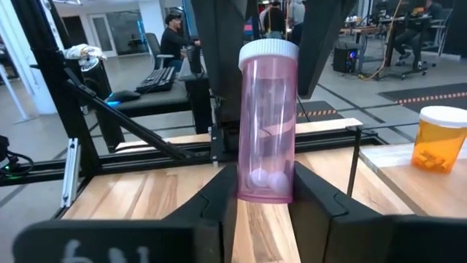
TCP lateral offset to the pink medicine bottle @ (266,125): 0.1cm right
gripper line to the pink medicine bottle @ (266,125), vertical (wrist cam): 2.6cm up
